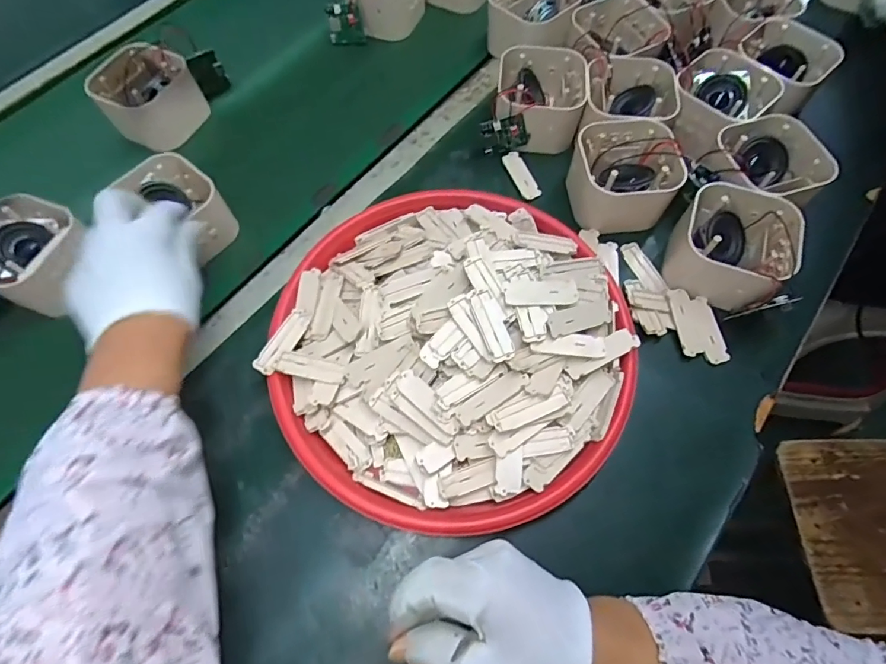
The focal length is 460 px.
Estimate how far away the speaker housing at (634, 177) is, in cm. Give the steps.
Edges: (565, 177), (687, 176)
Real size: about 11.8 cm
Apparent size = sqrt((687 - 565)^2 + (177 - 176)^2) = 122 px
Depth = focal length * real size / apparent size = 460 * 11.8 / 122 = 44.5 cm
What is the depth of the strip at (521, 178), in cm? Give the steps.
Edges: (508, 152), (535, 199)
Real size: about 5.6 cm
Apparent size = sqrt((535 - 508)^2 + (199 - 152)^2) = 54 px
Depth = focal length * real size / apparent size = 460 * 5.6 / 54 = 47.7 cm
